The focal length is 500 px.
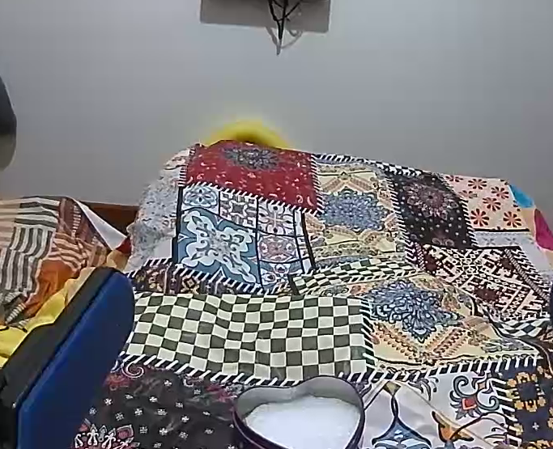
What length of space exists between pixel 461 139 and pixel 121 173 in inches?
47.24

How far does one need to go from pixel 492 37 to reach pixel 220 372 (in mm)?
1515

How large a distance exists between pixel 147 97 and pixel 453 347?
138.2cm

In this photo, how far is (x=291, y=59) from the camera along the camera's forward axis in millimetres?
1534

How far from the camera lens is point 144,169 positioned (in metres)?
1.687

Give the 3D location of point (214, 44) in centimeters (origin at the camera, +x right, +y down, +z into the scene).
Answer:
(-20.7, -56.9, 151.2)

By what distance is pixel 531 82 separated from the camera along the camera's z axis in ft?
5.098

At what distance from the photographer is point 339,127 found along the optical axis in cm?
162.8

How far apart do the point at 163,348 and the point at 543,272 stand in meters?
0.655

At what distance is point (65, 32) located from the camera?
1.486 m

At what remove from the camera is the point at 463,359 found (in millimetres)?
430

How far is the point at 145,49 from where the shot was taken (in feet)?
4.980

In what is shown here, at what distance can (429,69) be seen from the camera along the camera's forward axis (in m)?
1.540

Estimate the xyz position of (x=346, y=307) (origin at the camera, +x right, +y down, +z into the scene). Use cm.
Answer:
(6.9, 8.5, 49.3)

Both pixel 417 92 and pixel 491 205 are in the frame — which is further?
pixel 417 92

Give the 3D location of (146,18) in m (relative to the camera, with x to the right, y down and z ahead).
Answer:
(-0.436, -0.646, 1.475)

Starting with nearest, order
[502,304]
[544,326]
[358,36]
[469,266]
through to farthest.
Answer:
[544,326] < [502,304] < [469,266] < [358,36]

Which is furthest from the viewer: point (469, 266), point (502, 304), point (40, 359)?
point (469, 266)

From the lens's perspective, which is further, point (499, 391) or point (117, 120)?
point (117, 120)

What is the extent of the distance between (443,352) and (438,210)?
48.5 centimetres

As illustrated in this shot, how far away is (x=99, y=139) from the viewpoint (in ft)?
5.376

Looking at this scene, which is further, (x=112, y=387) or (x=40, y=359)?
(x=112, y=387)

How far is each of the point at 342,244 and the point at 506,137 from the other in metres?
1.170
